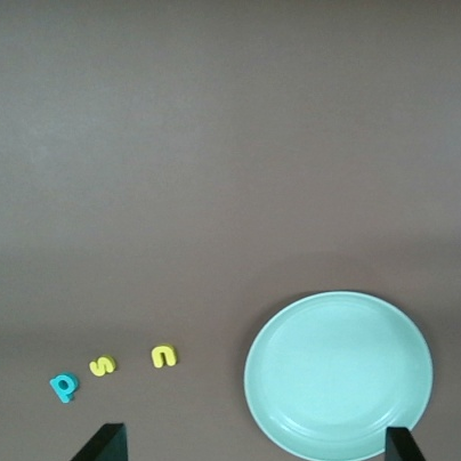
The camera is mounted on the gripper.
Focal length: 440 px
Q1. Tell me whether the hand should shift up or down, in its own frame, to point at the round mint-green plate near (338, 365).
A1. The gripper should go down.

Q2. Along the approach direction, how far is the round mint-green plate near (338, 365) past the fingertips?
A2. I'd say 313 mm.

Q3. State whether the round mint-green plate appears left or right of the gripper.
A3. For the round mint-green plate, it's right.

